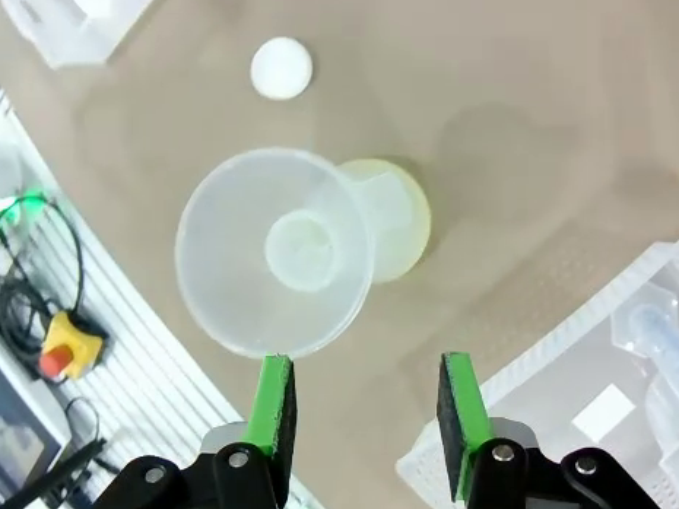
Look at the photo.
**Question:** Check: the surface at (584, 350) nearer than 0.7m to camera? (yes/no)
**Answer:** yes

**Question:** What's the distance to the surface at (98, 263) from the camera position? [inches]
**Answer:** 28.4in

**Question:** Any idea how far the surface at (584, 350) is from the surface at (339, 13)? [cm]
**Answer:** 35.7cm

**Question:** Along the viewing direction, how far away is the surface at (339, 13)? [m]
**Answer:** 0.424m

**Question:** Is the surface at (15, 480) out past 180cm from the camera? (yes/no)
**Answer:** no

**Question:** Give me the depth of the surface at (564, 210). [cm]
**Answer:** 40.1cm

